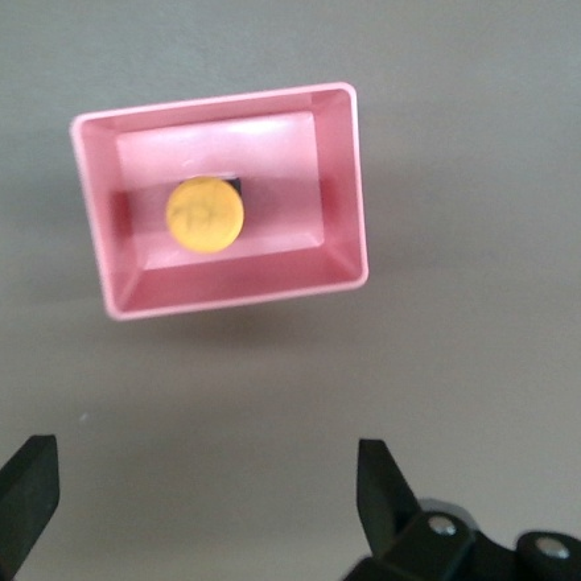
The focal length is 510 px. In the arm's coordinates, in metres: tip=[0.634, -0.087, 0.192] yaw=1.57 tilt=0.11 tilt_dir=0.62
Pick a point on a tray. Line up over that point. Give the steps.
Tray: pixel (342, 184)
Spot straight below the gripper: (209, 293)
Offset right in the image: about 0.081 m
Offset up in the image: about 0.076 m
Image right, in the arm's axes = (cos(yaw), sin(yaw)) = (cos(1.57), sin(1.57)) = (0.001, 1.000)
Image up, in the arm's axes = (-sin(yaw), cos(yaw)) = (-1.000, 0.001)
Move = offset right * image right + offset up * image up = 0.081 * (0.001, 1.000) + 0.076 * (-1.000, 0.001) = (-0.076, 0.081) m
Goal = tip + move = (0.634, -0.087) + (-0.076, 0.081) = (0.558, -0.006) m
Distance to move = sqrt((-0.076)^2 + 0.081^2) = 0.111 m
Lined up before the move (within 0.02 m)? 0.111 >= 0.02, so no
